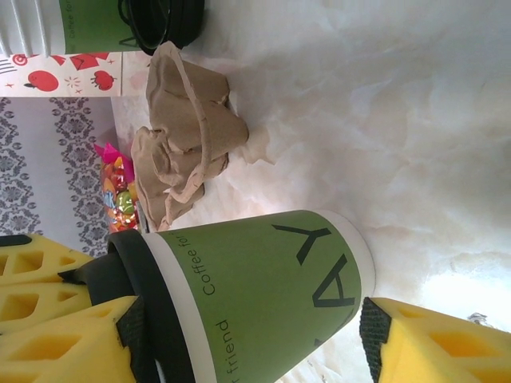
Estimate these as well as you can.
1. If the camera's far clipping plane were pulled steadily inward, which of the takeout coffee seen at (263, 295) or the brown pulp carrier seen at (188, 136) would get clipped first?
The brown pulp carrier.
2. If the takeout coffee seen at (263, 295) and the brown pulp carrier seen at (188, 136) swapped places, would the takeout coffee seen at (263, 295) end up farther from the camera than it is now?
Yes.
